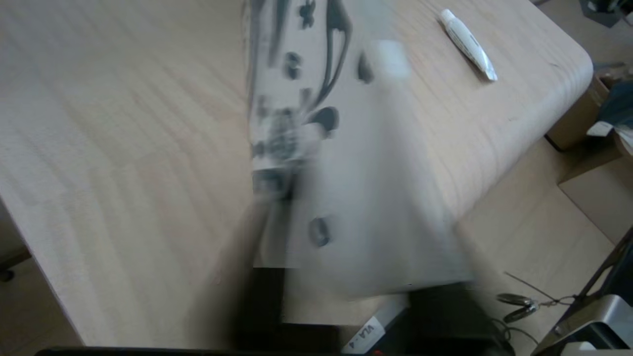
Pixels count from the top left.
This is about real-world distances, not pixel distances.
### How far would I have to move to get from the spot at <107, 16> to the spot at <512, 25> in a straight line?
They're about 33.9 centimetres apart.

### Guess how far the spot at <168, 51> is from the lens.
It's 18.0 centimetres away.

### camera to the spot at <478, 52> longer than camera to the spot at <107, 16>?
yes

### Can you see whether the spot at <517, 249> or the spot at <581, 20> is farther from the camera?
That would be the spot at <581, 20>.

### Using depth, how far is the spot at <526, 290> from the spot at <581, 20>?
Just about 197.9 centimetres.

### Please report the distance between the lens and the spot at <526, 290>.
About 108.4 centimetres.

